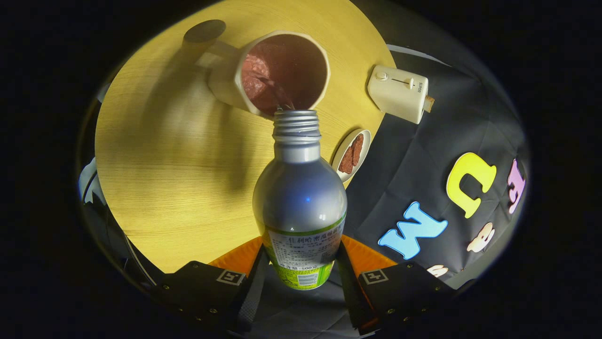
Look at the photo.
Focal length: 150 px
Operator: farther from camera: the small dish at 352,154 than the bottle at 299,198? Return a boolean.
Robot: true
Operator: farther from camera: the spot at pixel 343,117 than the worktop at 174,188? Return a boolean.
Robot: true
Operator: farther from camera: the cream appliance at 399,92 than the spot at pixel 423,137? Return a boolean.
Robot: false
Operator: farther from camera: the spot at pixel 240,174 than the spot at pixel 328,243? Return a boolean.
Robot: true
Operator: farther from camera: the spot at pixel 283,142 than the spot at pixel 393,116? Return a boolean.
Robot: false
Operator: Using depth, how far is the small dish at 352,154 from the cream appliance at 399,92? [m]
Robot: 0.275
